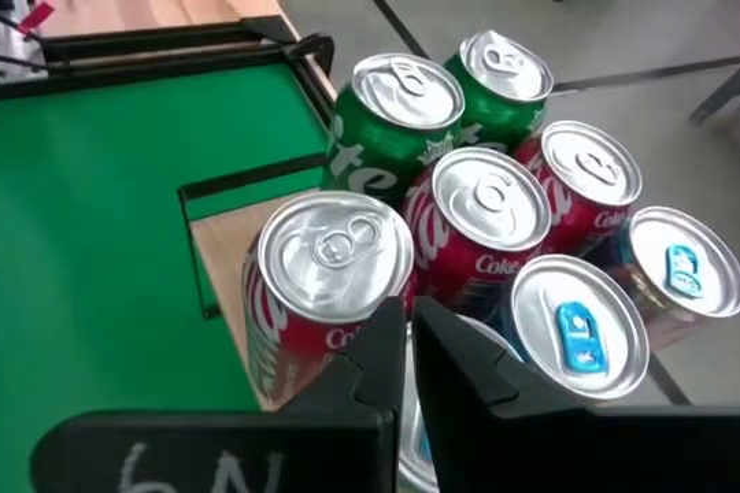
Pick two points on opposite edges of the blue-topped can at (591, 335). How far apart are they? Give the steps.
True size: about 5.0 cm
Endpoints: (513, 283), (645, 372)
Apparent size = sqrt((645 - 513)^2 + (372 - 283)^2) = 159 px
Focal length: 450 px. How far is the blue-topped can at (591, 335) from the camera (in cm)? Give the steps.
Depth = focal length * true size / apparent size = 450 * 5.0 / 159 = 14.2 cm
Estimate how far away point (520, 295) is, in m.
0.151
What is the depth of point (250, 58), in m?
0.582
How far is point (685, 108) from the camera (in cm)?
238.6
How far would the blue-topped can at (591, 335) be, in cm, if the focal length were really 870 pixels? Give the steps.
Depth = focal length * true size / apparent size = 870 * 5.0 / 159 = 27.4 cm
